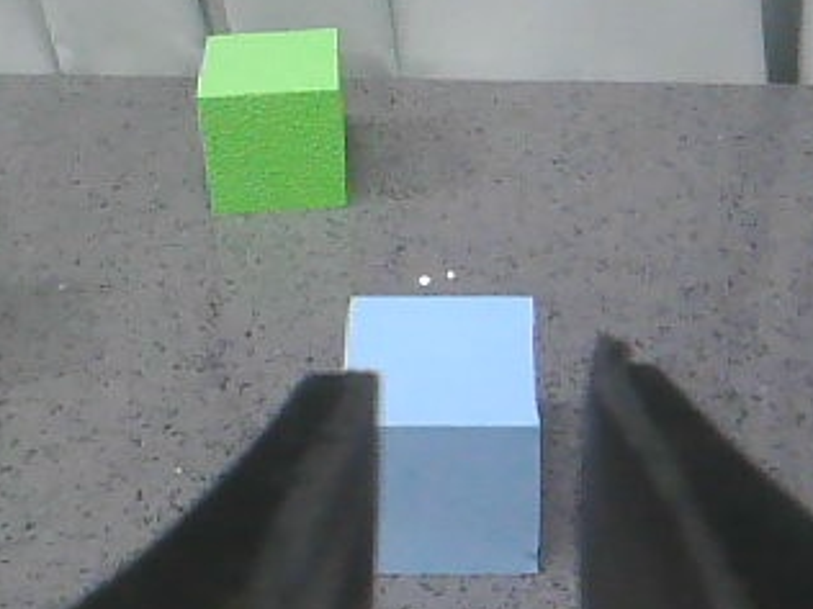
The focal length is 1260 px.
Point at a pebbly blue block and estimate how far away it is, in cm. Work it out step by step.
Location: (451, 355)
Opposite edges: (442, 296), (442, 571)
Apparent size = 571 - 296 = 275 px
True size: about 8.4 cm
Distance = focal length * true size / apparent size = 1260 * 8.4 / 275 = 38.5 cm
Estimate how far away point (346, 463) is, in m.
0.098
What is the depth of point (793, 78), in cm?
68.3
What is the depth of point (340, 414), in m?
0.106
